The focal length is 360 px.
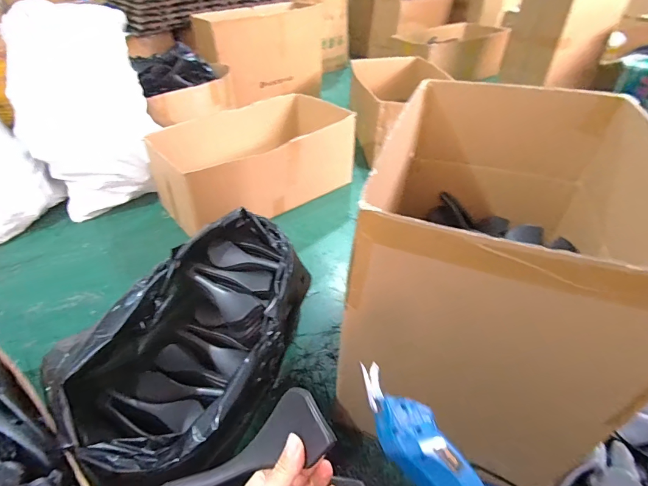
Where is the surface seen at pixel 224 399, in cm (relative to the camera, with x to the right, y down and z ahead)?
(-16.4, 25.4, 57.3)

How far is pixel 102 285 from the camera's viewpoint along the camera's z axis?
1.136m

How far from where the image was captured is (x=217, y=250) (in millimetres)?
827

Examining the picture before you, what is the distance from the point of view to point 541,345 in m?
0.587

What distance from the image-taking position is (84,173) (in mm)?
1420

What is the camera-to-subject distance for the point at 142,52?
200.3 centimetres

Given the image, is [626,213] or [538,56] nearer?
[626,213]

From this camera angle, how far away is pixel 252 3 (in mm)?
2208

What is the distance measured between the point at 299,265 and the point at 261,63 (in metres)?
1.645

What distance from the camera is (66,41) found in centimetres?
128.0

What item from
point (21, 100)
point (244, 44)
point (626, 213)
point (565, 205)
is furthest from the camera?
point (244, 44)

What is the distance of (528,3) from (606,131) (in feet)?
5.990

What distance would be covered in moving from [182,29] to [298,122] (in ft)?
3.194

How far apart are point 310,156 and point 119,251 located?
794 millimetres

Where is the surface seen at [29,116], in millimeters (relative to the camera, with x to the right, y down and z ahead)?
(-1141, -491, 1278)

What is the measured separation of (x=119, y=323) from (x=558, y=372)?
711mm

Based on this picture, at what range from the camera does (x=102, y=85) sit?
1.412 m

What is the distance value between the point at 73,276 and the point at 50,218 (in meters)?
0.365

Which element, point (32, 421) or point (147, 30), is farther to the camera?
point (147, 30)

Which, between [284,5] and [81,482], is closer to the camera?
[81,482]

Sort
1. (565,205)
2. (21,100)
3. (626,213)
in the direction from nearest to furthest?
(626,213) < (565,205) < (21,100)

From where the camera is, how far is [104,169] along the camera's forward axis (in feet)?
4.775

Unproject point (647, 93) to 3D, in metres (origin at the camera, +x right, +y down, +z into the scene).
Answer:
(1.777, -0.831, 2.247)
